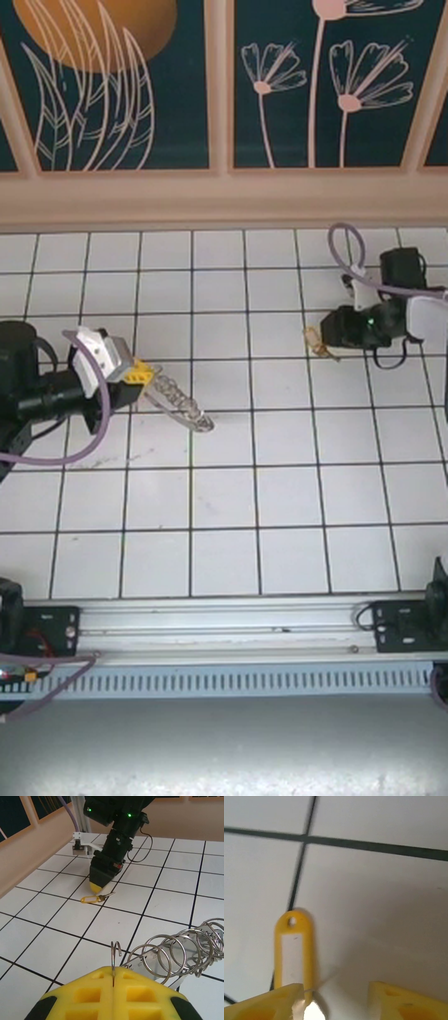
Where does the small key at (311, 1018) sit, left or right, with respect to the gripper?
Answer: left
